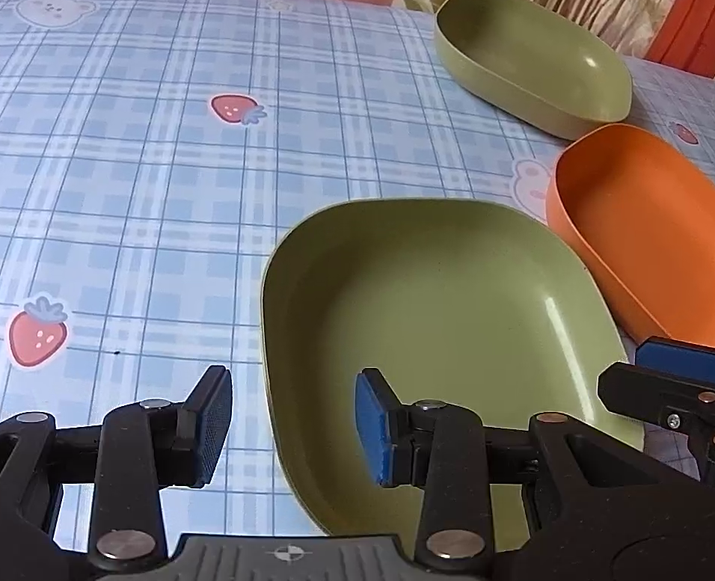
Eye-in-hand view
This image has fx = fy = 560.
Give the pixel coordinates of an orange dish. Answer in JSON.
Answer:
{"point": [668, 229]}
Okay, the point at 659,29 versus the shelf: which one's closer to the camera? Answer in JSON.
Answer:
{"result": null}
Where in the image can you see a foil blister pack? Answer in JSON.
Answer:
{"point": null}
